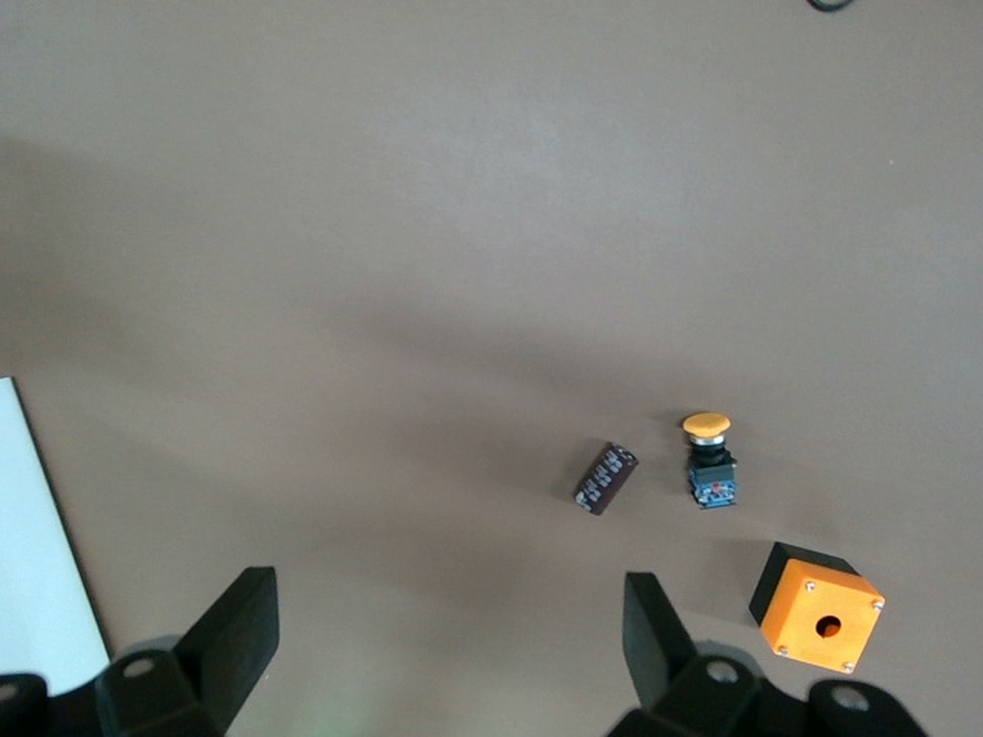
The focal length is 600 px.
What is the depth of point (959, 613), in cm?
55.9
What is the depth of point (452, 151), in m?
0.50
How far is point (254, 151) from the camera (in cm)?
50.8
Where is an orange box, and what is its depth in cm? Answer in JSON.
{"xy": [817, 608], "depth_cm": 50.1}
